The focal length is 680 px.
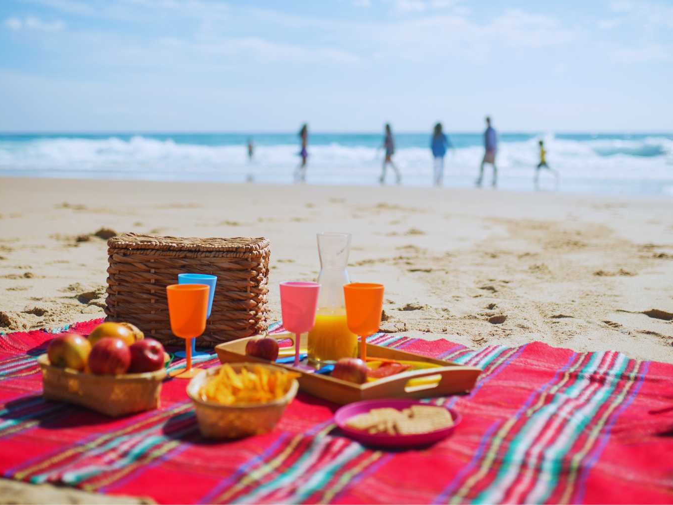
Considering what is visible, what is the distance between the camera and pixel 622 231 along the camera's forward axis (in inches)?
308

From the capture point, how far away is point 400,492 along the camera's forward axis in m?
1.71

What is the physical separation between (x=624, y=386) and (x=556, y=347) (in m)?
0.56

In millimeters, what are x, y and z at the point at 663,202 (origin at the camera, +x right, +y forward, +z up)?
(5447, 11456, 839)

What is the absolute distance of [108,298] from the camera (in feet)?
10.1

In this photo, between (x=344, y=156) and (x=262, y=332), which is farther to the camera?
(x=344, y=156)

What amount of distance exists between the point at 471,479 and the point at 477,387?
0.79m

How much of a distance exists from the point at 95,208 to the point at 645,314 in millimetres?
6998

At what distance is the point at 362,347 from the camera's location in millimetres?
2564

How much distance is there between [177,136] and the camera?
191 ft

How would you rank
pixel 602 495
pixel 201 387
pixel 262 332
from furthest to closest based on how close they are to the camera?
pixel 262 332 > pixel 201 387 > pixel 602 495

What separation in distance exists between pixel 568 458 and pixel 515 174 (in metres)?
20.0

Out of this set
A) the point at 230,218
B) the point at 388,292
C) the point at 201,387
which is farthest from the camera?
the point at 230,218

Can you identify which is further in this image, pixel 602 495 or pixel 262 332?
pixel 262 332

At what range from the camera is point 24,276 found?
4.58 meters

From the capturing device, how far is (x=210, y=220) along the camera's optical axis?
8056 mm

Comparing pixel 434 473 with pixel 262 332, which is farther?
pixel 262 332

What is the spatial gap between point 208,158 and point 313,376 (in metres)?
31.0

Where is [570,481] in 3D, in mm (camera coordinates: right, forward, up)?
(612, 1792, -600)

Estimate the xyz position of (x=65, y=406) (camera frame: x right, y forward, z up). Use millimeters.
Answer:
(-902, 2228, -510)

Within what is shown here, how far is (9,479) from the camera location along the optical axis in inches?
68.7

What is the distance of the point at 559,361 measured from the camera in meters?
2.96

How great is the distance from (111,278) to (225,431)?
53.5 inches
